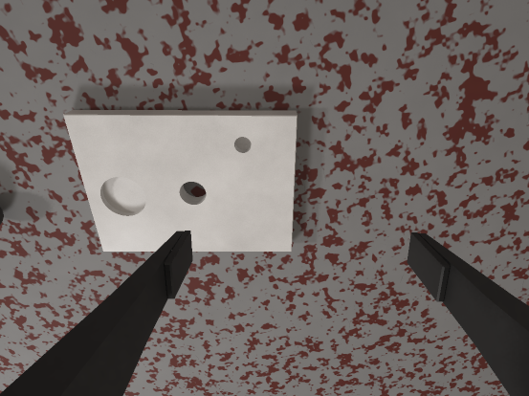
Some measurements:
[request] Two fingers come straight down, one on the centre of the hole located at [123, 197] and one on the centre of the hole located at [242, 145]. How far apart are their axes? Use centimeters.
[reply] 11.5 centimetres.
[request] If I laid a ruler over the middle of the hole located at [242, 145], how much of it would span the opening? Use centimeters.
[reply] 1.4 centimetres.
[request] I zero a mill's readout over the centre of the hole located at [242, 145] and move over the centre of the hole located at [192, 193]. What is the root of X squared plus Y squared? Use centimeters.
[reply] 6.3 centimetres.
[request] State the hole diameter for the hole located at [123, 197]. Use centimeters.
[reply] 3.9 centimetres.
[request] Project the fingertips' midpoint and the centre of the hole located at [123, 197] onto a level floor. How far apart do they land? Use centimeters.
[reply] 15.2 centimetres.
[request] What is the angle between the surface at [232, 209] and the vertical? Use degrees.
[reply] 90°.
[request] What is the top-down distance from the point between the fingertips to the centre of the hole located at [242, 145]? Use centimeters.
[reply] 3.7 centimetres.
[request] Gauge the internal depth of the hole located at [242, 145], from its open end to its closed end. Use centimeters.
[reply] 0.7 centimetres.
